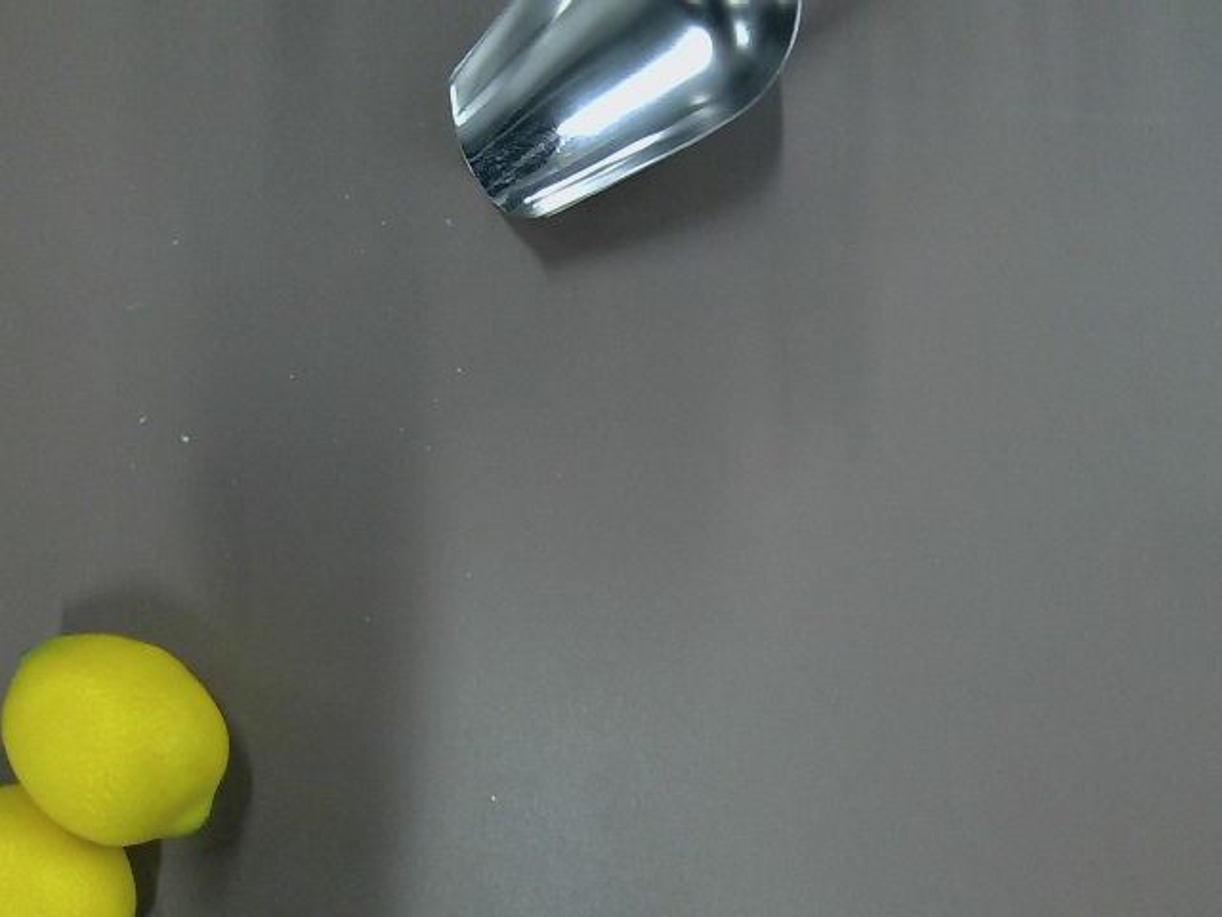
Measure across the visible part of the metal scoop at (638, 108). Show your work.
True span ≈ 11.8 cm
Opposite edges: (453, 108), (747, 108)
Span in the image = 747 − 453 = 294 px
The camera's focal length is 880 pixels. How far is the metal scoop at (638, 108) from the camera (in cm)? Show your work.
Distance from the camera = focal length × true span ÷ span in the image = 880 × 11.8 ÷ 294 = 35.3 cm
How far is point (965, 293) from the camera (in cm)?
37.8
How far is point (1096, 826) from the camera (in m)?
0.38
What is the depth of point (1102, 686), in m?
0.38
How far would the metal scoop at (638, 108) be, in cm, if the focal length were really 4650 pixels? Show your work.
Distance from the camera = focal length × true span ÷ span in the image = 4650 × 11.8 ÷ 294 = 186.6 cm
